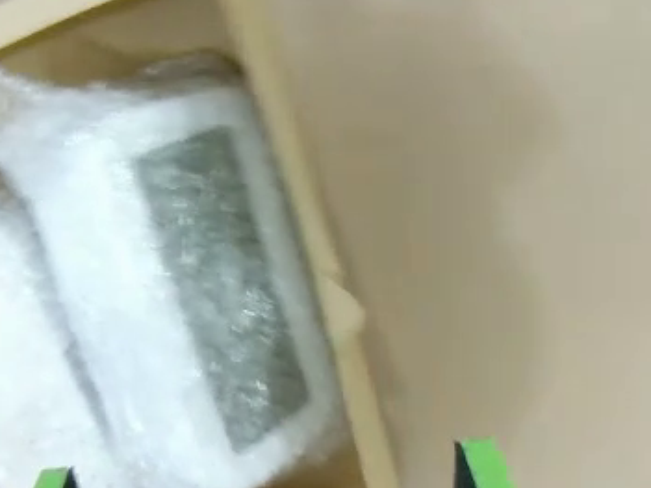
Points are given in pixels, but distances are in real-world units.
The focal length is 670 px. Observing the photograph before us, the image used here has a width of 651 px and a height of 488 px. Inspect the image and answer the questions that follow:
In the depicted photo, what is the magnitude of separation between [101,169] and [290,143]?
0.057m

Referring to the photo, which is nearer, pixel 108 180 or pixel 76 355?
pixel 108 180

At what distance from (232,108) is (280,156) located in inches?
1.49

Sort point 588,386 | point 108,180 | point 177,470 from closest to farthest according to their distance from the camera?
1. point 108,180
2. point 177,470
3. point 588,386

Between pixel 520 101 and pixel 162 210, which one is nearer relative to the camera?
pixel 162 210

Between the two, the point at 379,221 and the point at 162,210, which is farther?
the point at 379,221

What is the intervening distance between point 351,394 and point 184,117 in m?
0.102

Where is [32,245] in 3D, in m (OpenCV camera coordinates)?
(-0.105, 0.000, 0.228)

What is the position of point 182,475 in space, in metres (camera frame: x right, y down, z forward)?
(-0.048, 0.079, 0.216)

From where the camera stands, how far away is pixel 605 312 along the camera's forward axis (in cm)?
27.7

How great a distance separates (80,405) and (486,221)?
17.7cm

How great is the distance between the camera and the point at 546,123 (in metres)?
0.258

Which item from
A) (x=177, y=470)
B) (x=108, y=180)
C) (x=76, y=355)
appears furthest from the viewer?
(x=76, y=355)

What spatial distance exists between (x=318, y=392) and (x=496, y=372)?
90mm

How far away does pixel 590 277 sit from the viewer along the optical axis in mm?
273

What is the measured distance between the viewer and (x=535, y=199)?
0.266 meters

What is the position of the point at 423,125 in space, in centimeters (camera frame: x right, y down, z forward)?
(3.9, -4.7, 26.2)

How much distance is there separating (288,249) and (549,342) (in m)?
0.128

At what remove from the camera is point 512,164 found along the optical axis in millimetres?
263

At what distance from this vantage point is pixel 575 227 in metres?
0.268

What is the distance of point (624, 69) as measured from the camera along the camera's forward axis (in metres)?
0.248

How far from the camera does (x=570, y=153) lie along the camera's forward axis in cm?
26.0

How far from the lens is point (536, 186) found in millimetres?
265
